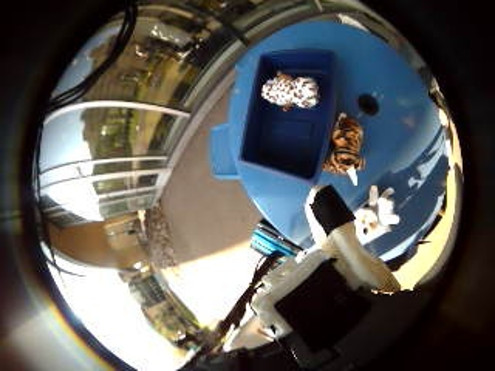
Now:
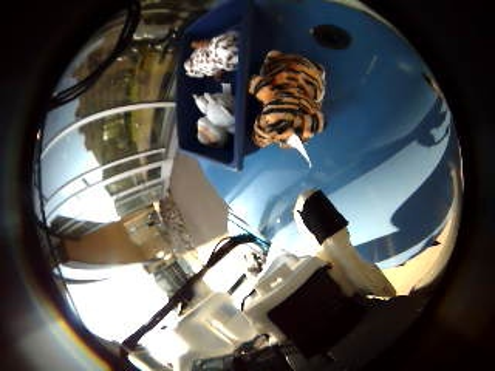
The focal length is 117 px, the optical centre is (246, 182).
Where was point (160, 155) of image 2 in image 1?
[159, 162]
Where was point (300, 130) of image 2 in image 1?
[357, 165]
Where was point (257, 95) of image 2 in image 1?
[336, 140]
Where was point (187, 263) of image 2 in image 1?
[165, 279]
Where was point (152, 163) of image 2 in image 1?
[149, 169]
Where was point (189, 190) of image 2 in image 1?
[183, 204]
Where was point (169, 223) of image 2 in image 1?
[152, 234]
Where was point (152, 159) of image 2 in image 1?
[149, 166]
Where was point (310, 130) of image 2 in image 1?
[360, 166]
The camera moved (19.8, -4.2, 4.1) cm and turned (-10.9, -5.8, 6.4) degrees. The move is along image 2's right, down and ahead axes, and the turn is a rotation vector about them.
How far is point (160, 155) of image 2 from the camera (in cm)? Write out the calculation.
In image 1: (159, 162)
Lens distortion: too large to triangulate
Depth ≈ 228.8 cm
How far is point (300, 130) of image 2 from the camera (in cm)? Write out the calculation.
In image 1: (357, 165)
Lens distortion: too large to triangulate
Depth ≈ 12.1 cm
